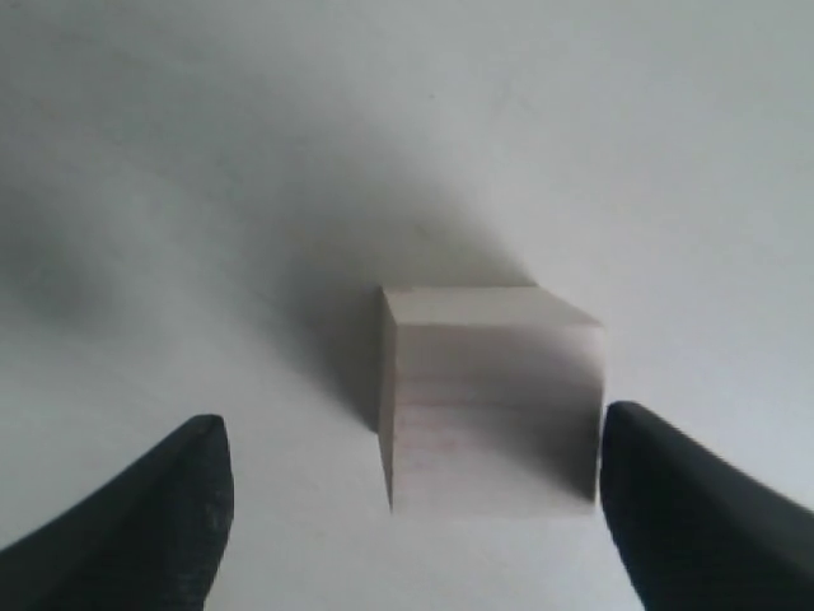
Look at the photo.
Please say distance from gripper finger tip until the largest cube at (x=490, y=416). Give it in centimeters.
1.8
